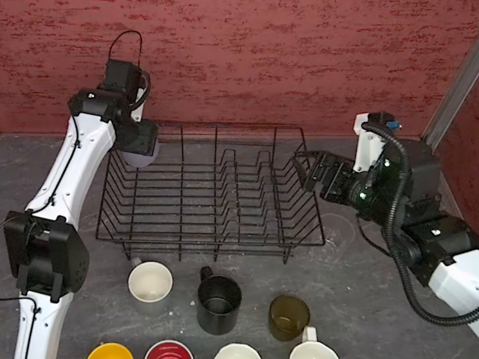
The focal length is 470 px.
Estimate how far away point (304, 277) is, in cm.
98.9
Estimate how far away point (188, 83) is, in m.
1.134
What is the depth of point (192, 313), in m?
0.919
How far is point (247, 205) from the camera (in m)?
1.088
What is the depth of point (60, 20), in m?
1.010
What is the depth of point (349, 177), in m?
0.684
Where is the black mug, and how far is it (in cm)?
(218, 297), 91.3 cm
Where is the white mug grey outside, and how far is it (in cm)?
(148, 280), 90.9 cm
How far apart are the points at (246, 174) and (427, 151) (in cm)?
58.9
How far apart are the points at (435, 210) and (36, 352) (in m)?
0.565
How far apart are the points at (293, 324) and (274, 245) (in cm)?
17.2
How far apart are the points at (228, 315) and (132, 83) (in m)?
0.457
